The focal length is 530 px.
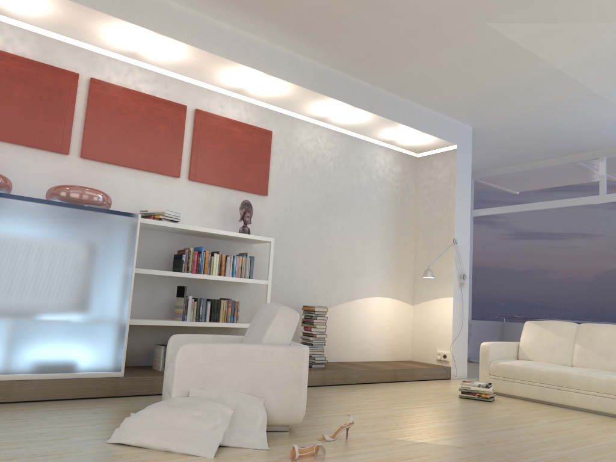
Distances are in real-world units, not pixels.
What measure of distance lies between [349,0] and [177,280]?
10.5 feet

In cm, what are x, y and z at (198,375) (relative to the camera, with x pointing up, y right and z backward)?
(-91, -69, -338)

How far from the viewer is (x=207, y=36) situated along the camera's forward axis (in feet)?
17.0

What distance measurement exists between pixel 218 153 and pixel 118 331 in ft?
7.59

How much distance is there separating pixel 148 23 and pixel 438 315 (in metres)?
5.15

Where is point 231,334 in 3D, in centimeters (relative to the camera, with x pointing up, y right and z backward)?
(-115, -85, -593)

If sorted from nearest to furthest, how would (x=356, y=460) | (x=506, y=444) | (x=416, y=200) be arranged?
1. (x=356, y=460)
2. (x=506, y=444)
3. (x=416, y=200)

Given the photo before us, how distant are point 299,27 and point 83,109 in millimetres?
2253

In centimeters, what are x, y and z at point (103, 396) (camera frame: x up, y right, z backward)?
(-135, -167, -437)

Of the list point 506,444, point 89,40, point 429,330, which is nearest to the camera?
point 506,444

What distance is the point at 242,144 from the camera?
614cm

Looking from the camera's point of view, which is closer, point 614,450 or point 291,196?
point 614,450

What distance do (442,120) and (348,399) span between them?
4161 mm

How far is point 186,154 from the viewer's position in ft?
18.9

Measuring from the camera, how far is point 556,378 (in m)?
5.44

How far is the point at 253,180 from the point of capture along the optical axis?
6.21 metres

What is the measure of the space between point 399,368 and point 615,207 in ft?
30.3

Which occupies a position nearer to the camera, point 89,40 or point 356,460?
point 356,460

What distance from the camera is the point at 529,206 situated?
30.7 feet

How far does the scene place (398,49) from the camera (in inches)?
221

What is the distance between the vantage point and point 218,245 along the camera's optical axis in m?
5.90

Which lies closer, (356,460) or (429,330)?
(356,460)

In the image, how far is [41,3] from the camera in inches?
177
